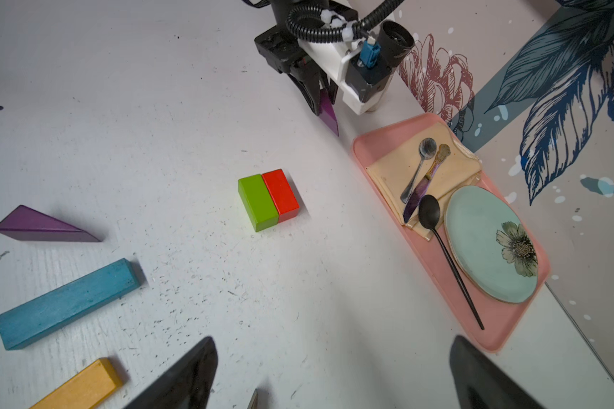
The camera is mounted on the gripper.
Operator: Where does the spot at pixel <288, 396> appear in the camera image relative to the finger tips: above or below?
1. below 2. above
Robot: 1.
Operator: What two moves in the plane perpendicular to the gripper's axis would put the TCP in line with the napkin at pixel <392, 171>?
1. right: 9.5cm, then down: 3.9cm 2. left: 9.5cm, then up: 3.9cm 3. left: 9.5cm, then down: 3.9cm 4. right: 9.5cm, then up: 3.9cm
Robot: 1.
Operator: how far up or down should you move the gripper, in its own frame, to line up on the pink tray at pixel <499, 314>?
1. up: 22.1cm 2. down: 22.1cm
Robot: 2.
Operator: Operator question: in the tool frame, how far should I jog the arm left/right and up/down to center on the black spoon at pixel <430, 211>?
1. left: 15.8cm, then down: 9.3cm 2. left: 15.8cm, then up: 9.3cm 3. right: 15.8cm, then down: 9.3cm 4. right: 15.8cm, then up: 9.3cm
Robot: 3.
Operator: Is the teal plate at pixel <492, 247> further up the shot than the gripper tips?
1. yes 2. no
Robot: 1.
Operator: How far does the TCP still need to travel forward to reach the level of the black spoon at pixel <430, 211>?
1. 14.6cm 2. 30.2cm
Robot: 2.
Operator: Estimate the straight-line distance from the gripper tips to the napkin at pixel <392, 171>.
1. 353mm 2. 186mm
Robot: 1.
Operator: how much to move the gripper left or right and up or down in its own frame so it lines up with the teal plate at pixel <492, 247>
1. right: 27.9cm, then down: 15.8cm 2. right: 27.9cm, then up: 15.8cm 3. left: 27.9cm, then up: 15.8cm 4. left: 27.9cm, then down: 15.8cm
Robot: 1.
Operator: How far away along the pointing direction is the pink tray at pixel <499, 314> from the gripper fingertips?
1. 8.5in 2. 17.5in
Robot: 1.
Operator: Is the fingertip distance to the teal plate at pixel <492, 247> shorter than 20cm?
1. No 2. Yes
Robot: 1.
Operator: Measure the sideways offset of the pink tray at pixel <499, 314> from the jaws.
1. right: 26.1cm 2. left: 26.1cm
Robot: 1.
